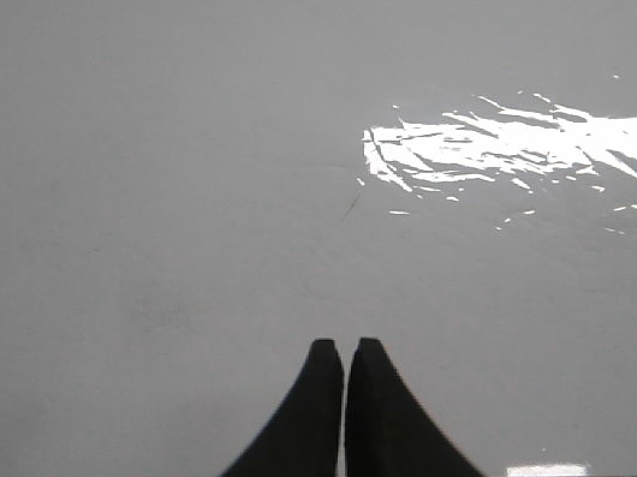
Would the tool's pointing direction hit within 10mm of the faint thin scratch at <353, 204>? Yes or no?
No
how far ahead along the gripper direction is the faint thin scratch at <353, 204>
173mm
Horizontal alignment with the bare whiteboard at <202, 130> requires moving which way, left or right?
Left
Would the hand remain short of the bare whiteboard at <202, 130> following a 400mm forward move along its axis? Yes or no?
No
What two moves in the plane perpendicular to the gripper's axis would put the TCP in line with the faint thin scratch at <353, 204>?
7mm to the right and 25mm down
